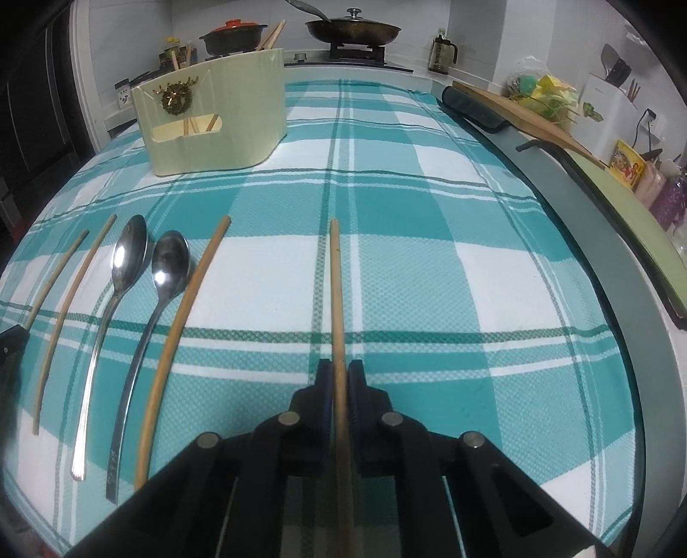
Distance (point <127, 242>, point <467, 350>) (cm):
24.3
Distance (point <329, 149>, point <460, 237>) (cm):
17.7
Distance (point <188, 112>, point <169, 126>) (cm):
3.2
